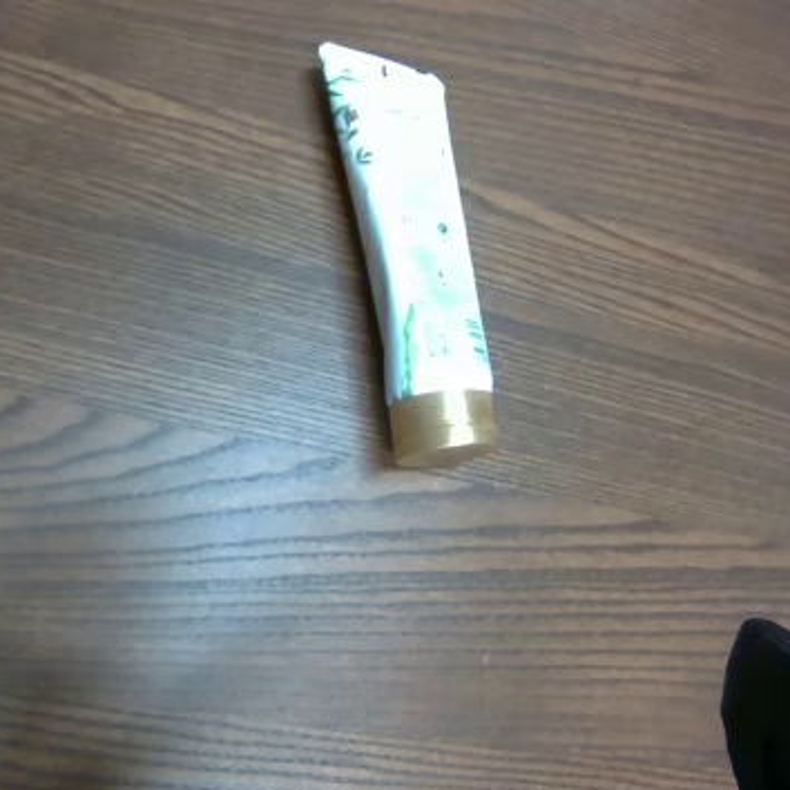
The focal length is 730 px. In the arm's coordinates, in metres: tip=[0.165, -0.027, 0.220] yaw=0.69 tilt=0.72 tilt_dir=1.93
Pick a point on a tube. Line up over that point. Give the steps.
Tube: pixel (387, 97)
Spot straight below the gripper: (183, 589)
Gap right in the image ≈ 0.084 m
Gap up in the image ≈ 0.235 m
Image right, in the arm's axes = (cos(yaw), sin(yaw)) = (cos(0.69), sin(0.69)) = (0.771, 0.637)
Image up, in the arm's axes = (-sin(yaw), cos(yaw)) = (-0.637, 0.771)
Move = gap right × image right + gap up × image up = 0.084 × (0.771, 0.637) + 0.235 × (-0.637, 0.771) = (-0.085, 0.235) m
Target = tip + move = (0.165, -0.027) + (-0.085, 0.235) = (0.080, 0.208) m
Length of the move = √((-0.085)² + 0.235²) = 0.250 m
Lined up before moving (within 0.02 m)? 0.250 ≥ 0.02, so no
